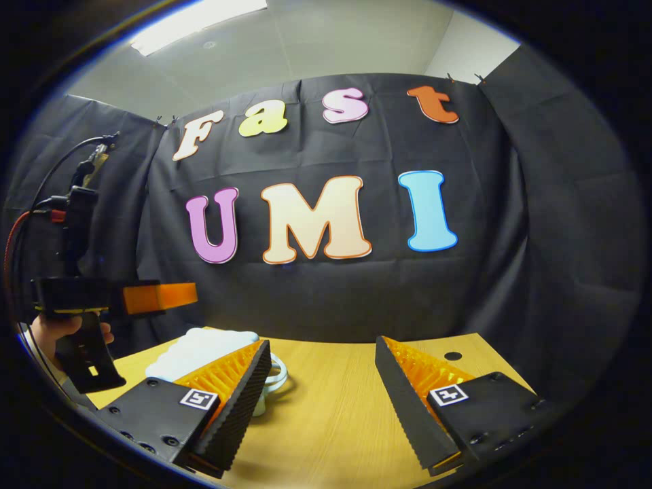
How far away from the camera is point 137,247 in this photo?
2.887 feet

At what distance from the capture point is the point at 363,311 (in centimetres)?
66.8

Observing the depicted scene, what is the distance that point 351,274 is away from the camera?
67.4 cm

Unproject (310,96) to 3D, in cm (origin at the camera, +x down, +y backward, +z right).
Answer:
(-87.9, -88.8, -7.6)

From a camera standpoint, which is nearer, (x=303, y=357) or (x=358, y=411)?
(x=358, y=411)

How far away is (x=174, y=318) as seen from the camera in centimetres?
85.0

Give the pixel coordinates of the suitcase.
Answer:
(195,350)

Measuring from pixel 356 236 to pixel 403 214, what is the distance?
17.6cm

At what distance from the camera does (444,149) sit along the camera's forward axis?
0.707m

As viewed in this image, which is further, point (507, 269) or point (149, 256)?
point (149, 256)

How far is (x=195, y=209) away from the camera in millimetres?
801

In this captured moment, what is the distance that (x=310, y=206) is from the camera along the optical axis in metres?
0.747

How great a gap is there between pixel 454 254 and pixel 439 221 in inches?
5.32

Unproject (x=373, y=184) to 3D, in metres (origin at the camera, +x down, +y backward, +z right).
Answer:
(-0.241, -0.727, 0.169)

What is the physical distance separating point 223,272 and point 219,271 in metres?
0.024

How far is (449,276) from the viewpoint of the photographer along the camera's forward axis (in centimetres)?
61.6

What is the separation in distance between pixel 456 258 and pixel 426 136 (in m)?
0.576
